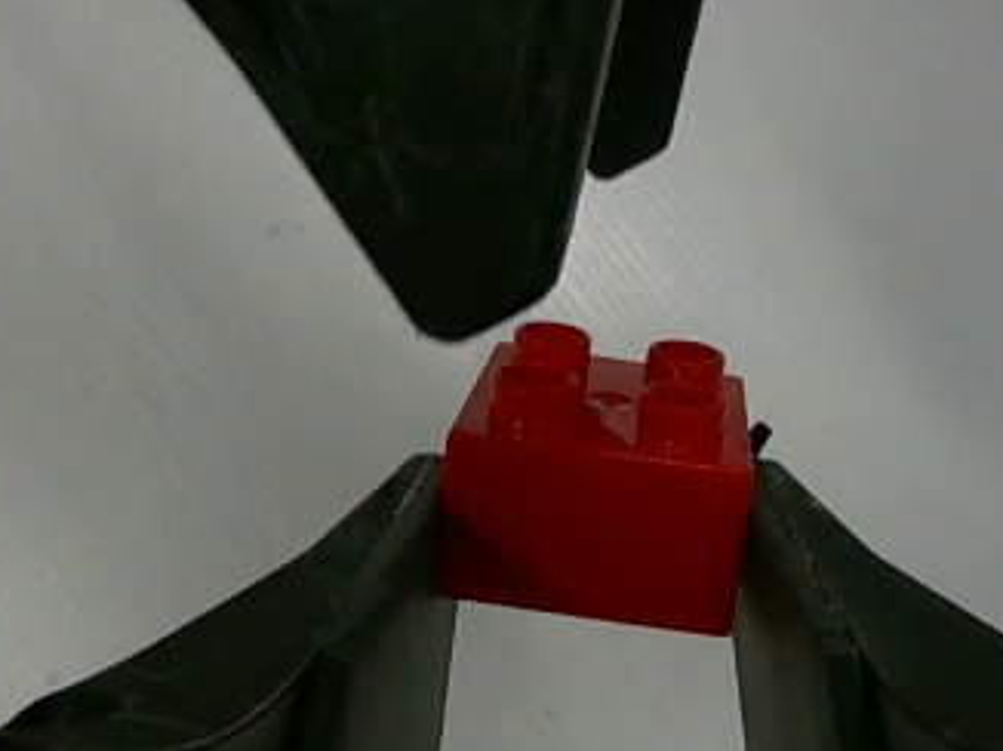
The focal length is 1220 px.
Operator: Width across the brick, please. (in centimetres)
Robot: about 3.1 centimetres
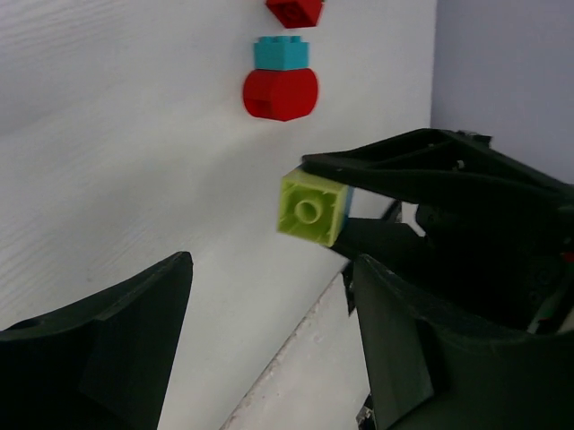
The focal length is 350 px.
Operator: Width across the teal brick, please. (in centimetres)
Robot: about 2.5 centimetres
